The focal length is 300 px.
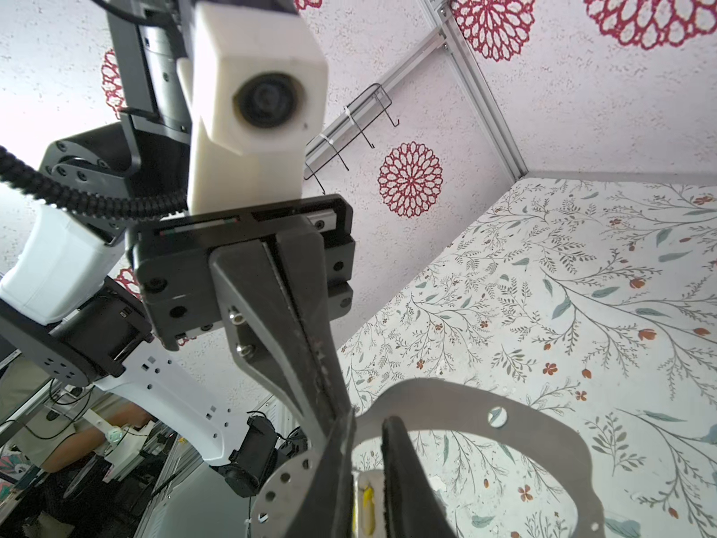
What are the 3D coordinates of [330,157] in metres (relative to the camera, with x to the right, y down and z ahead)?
(-0.061, -0.230, 0.660)

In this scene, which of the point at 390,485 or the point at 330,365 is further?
the point at 330,365

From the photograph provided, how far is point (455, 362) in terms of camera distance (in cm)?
47.5

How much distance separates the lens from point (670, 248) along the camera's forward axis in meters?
0.37

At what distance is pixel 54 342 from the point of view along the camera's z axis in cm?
31.9

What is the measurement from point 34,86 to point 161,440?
3.352 feet

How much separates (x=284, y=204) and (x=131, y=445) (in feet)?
4.54

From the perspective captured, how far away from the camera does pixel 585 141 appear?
1.819 feet

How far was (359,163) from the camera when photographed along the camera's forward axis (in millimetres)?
701

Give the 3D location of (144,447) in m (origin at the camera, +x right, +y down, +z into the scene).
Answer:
(-0.749, 0.585, 1.101)

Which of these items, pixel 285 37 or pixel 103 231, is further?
pixel 103 231

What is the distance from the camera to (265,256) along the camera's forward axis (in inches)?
4.85

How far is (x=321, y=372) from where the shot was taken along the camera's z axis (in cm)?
10.7

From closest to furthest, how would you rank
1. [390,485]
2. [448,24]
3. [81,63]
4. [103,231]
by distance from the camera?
[390,485] → [103,231] → [81,63] → [448,24]

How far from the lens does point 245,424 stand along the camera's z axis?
468 mm

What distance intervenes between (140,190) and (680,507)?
0.45 meters

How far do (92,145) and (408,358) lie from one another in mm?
502

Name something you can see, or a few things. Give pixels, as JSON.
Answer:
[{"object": "yellow key", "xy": [368, 498]}, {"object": "keyring", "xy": [524, 428]}]
